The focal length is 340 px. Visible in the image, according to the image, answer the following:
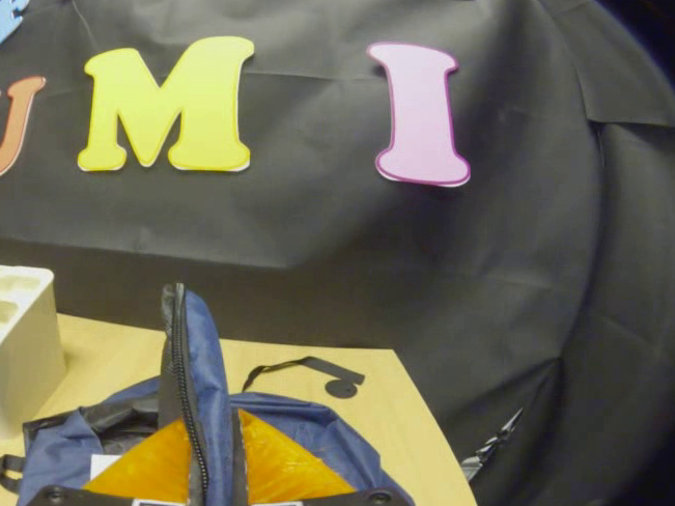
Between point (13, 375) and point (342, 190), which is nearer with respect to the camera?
point (13, 375)

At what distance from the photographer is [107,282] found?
21.68 inches

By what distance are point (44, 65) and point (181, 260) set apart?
2.106 feet

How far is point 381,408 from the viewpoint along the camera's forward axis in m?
0.487

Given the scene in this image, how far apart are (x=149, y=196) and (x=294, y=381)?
44.5 cm

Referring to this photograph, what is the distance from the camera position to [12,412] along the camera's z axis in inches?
8.35

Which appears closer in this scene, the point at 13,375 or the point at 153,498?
the point at 153,498

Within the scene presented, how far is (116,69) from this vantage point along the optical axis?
49.0 centimetres

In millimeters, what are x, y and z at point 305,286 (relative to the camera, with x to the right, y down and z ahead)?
(-55, 65, 592)

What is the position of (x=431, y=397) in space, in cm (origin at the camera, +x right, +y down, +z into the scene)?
(22.4, 32.5, 64.8)

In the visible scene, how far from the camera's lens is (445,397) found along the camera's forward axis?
645mm

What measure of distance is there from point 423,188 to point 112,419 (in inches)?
22.94

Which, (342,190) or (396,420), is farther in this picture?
(342,190)

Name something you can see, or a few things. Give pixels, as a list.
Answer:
- white book (96, 464)
- schoolbag (274, 425)

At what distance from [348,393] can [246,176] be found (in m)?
0.436

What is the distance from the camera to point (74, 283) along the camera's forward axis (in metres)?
0.541

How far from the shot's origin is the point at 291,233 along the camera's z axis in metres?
0.568

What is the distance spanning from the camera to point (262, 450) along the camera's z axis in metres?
0.096
